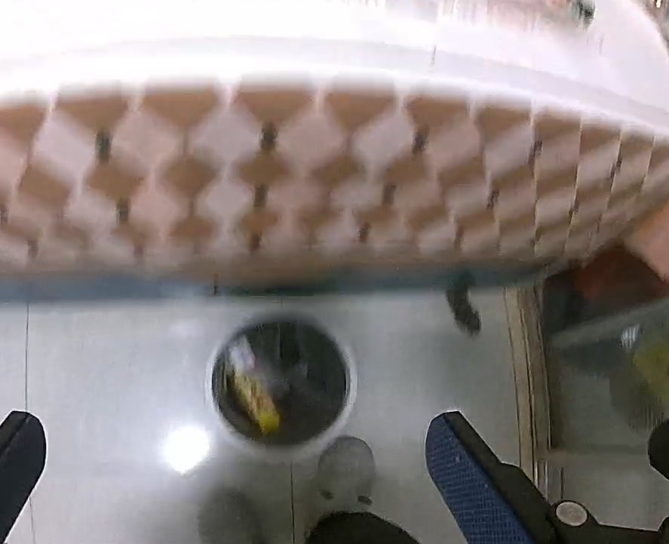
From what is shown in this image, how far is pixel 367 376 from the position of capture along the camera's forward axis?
1.05m

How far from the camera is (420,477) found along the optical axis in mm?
1008

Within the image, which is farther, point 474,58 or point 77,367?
point 77,367

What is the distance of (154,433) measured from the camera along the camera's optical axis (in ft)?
2.92

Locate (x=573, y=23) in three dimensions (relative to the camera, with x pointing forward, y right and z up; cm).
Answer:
(40.9, 27.8, 26.4)

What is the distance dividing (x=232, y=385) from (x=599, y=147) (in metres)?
0.70

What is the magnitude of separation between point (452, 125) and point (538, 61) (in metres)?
0.11

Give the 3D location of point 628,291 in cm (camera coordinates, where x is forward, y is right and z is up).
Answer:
(87.2, 65.6, -3.8)

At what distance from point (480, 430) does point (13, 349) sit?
1135 millimetres

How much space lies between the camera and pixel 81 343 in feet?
2.95

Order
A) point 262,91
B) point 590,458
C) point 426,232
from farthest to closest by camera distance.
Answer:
1. point 590,458
2. point 426,232
3. point 262,91

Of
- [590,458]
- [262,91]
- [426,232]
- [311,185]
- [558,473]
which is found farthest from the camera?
[558,473]

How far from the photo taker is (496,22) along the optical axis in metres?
0.36

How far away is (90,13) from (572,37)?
0.45 m

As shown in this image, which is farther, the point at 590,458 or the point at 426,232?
the point at 590,458

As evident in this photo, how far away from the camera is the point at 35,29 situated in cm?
25.3

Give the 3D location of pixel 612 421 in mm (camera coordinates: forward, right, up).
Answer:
(858, 635, -313)

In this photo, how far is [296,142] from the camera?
0.36 m

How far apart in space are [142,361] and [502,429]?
0.90 m

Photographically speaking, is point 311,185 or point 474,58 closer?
point 474,58

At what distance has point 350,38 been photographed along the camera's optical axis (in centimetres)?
30.8

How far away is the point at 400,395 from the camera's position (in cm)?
105.3

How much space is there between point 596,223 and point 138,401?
922 millimetres
